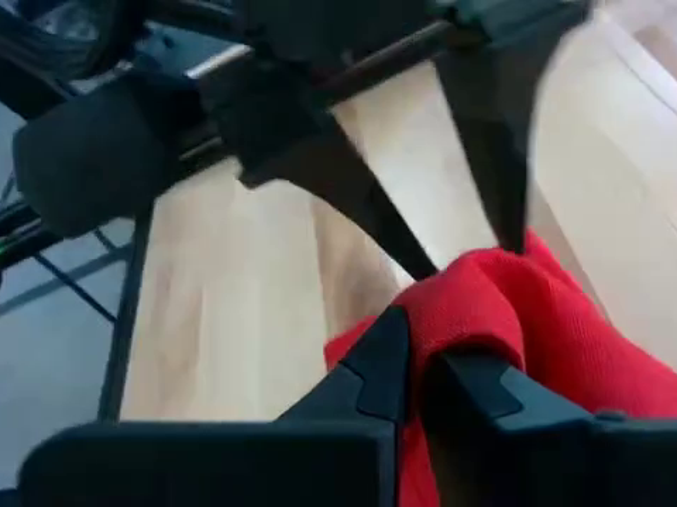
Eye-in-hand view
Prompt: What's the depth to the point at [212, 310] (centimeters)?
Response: I'd estimate 33 centimeters.

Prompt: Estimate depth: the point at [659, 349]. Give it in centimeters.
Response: I'd estimate 19 centimeters.

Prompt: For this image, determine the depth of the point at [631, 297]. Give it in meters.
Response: It's 0.21 meters away.

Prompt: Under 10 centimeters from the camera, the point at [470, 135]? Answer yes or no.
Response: no

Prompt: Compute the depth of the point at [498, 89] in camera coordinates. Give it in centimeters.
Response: About 13 centimeters.

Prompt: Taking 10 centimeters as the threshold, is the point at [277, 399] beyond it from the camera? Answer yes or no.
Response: yes

